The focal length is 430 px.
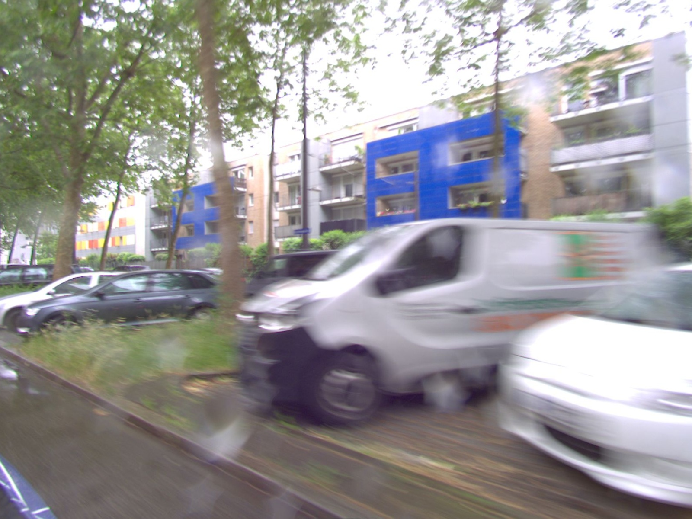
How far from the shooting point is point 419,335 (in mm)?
3930

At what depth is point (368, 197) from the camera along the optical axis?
106 ft

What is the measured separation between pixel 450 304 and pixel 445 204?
25.0 meters

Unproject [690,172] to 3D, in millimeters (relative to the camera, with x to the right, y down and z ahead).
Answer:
(15871, -3901, 19788)

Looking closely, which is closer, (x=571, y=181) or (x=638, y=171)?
(x=638, y=171)

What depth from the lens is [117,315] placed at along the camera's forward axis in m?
8.66

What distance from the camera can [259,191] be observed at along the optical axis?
43704 millimetres

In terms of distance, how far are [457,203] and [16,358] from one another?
25376 mm

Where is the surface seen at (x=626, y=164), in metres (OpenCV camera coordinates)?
(14.02, -4.59, 21.49)

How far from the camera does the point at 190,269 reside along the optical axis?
141 feet

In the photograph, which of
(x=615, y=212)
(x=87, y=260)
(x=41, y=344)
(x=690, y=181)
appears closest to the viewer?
(x=41, y=344)

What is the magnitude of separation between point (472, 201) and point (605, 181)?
778 cm

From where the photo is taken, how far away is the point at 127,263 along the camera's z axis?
53.8 metres

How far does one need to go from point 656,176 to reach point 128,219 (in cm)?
6437

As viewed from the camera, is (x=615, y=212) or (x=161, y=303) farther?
(x=615, y=212)

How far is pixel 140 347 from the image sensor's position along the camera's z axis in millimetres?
8689

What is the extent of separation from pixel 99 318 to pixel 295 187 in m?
31.0

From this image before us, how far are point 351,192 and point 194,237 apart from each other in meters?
22.3

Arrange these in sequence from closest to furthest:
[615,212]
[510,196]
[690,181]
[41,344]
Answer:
1. [41,344]
2. [690,181]
3. [615,212]
4. [510,196]

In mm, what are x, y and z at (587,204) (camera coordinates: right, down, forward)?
(12726, -2808, 22684)

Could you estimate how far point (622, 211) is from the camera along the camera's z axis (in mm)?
21613

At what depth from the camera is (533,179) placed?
25933 millimetres

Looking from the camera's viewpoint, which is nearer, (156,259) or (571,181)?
(571,181)
